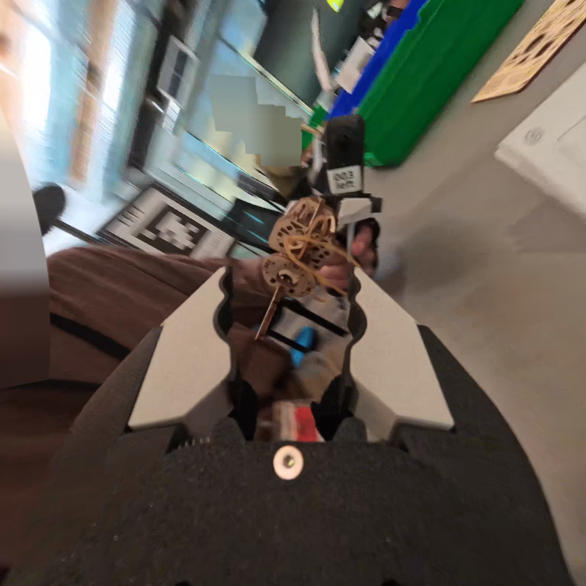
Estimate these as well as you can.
**Question:** what depth is the point at (217, 12) at
Round it.
**Answer:** Relative to the camera, the point at (217, 12) sits at a depth of 340 cm.

**Question:** Give the depth of the point at (219, 413) relative to the camera. Round it.
**Answer:** The estimated depth of the point at (219, 413) from the camera is 7 cm.

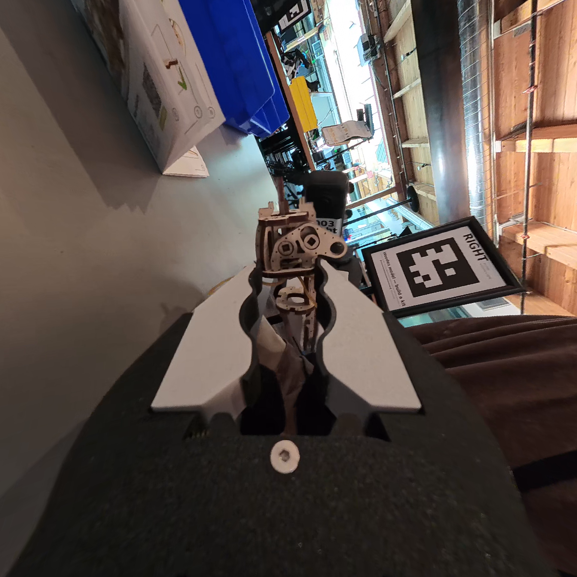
**Question:** what depth is the point at (288, 74) at
Round it.
**Answer:** Relative to the camera, the point at (288, 74) sits at a depth of 159 cm.

**Question:** Give the depth of the point at (437, 35) relative to the camera. Round it.
**Answer:** The estimated depth of the point at (437, 35) from the camera is 298 cm.

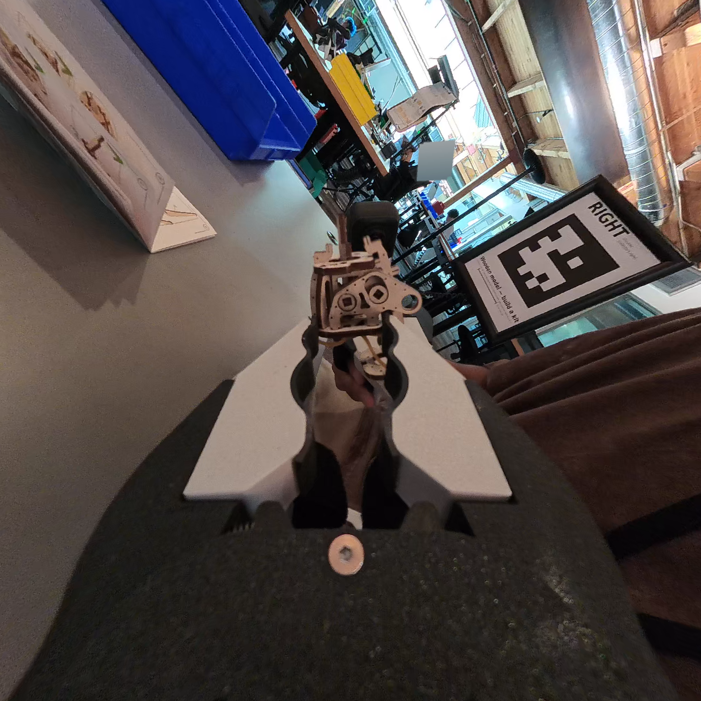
**Question:** what depth is the point at (0, 257) at
Round it.
**Answer:** Relative to the camera, the point at (0, 257) sits at a depth of 16 cm.

**Question:** Give the depth of the point at (632, 314) relative to the camera. Round it.
**Answer:** The estimated depth of the point at (632, 314) from the camera is 407 cm.

